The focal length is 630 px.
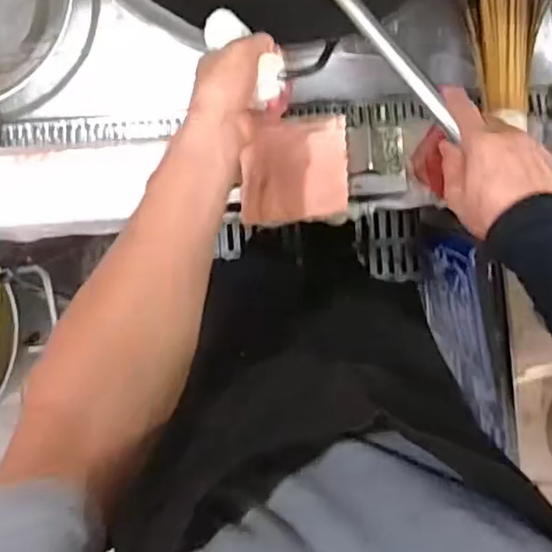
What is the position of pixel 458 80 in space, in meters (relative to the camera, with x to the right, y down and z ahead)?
(0.240, -0.258, 0.772)

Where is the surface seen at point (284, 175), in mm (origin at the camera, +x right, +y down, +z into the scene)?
(11, -122, 715)

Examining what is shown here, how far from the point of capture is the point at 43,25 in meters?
0.76

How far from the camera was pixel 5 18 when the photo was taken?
74.2 cm

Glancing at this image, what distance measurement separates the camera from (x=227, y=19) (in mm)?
581

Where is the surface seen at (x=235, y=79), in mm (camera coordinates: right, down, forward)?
(-35, -177, 531)

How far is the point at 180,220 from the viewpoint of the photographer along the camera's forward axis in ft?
1.58

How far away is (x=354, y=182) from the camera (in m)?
0.72

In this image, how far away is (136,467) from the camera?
43.3 cm

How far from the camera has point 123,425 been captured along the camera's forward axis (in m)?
0.42

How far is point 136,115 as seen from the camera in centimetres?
83.0

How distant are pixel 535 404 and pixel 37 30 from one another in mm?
769

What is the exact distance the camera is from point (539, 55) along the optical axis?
783mm
